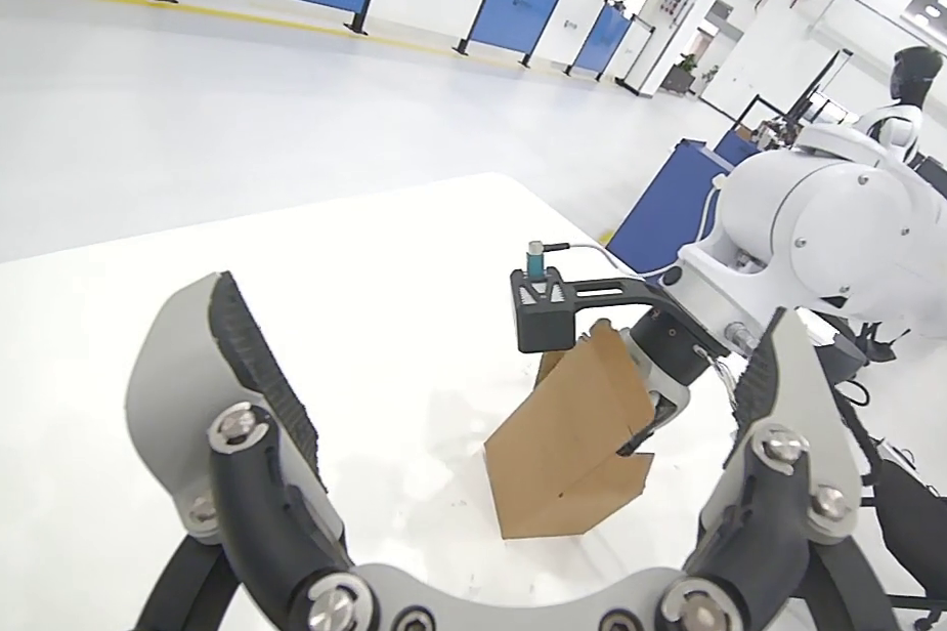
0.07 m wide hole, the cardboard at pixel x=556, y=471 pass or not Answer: No
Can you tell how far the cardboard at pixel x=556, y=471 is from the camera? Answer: 0.334 m
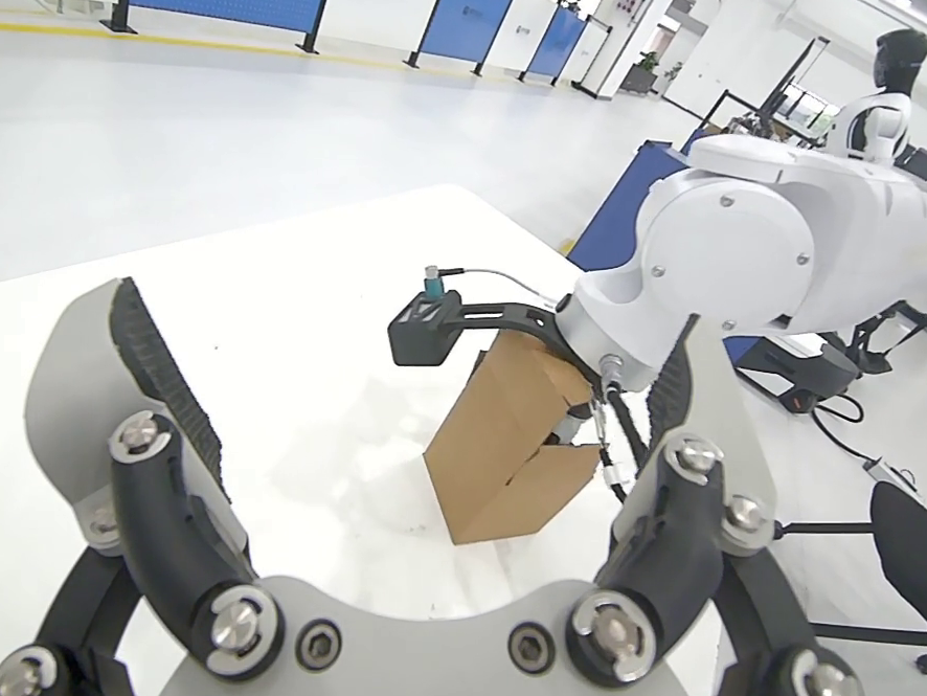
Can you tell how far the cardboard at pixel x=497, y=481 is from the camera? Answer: 0.335 m
